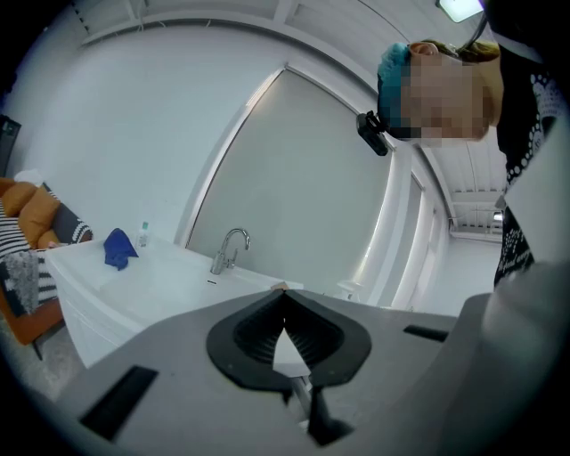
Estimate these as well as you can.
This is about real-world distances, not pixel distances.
distance the spot at [272, 247] and the spot at [205, 126]

85.8 cm.

Determine whether the spot at [187, 204] is positioned at a distance of less than 40 cm from the camera.

No.

How much is the distance from the spot at [231, 186] to the spot at [187, 204]?

29.8 cm.

